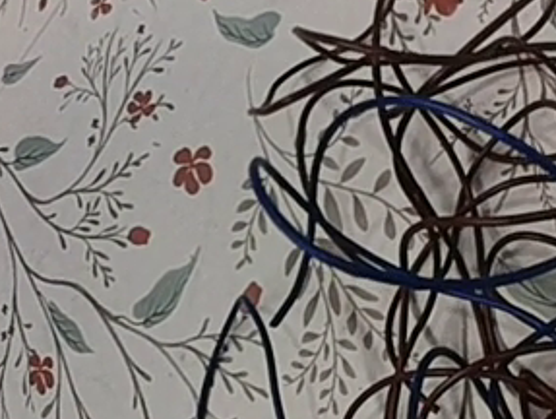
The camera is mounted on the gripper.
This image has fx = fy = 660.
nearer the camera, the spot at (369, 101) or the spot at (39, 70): The spot at (369, 101)
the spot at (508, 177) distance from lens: 6 inches
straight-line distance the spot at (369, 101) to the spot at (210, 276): 3 inches
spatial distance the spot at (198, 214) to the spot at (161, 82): 2 inches
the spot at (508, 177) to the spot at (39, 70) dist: 8 inches
